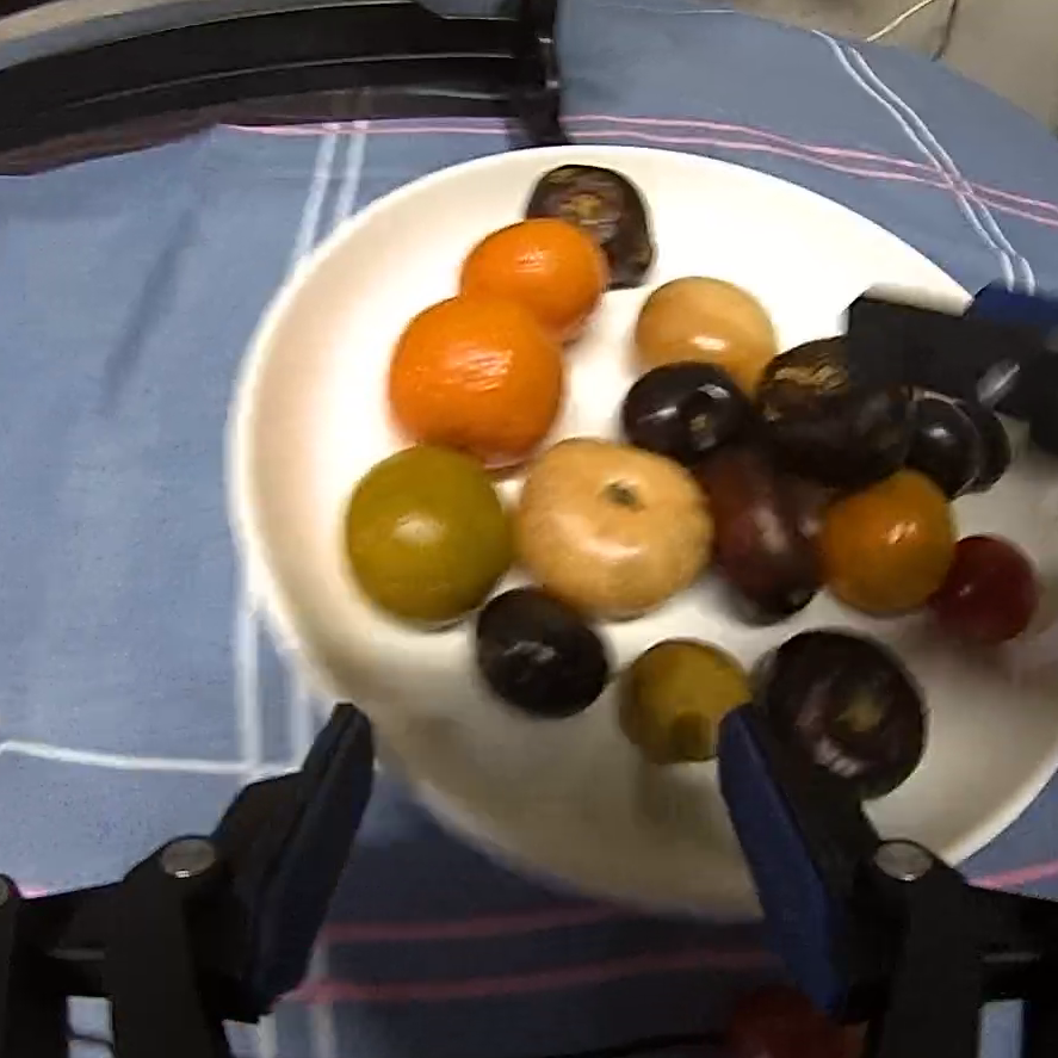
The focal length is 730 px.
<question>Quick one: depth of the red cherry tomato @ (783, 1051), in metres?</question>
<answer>Somewhere near 0.12 metres.</answer>
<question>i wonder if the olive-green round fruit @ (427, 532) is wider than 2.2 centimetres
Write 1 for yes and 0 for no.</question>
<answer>1</answer>
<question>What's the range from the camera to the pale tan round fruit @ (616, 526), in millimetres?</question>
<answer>That's 160 millimetres.</answer>
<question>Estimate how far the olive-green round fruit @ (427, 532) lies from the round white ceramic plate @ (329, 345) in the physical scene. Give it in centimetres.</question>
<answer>Best guess: 8 centimetres.</answer>
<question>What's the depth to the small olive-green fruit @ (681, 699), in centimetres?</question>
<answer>Somewhere near 15 centimetres.</answer>
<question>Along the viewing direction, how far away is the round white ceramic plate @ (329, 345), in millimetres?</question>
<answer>Estimated at 196 millimetres.</answer>
